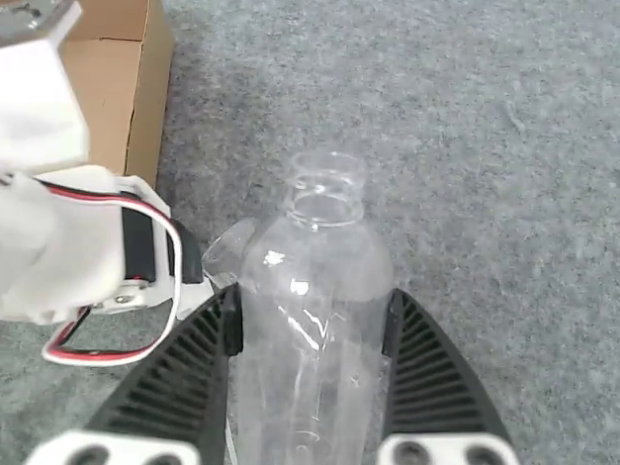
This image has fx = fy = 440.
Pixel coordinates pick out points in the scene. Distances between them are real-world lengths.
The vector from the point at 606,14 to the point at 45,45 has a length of 44.7 centimeters.
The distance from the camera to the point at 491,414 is 8.5 centimeters.
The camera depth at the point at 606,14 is 38.8 centimeters.
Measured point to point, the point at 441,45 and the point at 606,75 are 13.9 centimeters apart.
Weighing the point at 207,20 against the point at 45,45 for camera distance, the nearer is the point at 45,45.
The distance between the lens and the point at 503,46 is 36.3 centimeters.
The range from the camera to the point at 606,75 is 36.0 centimeters.
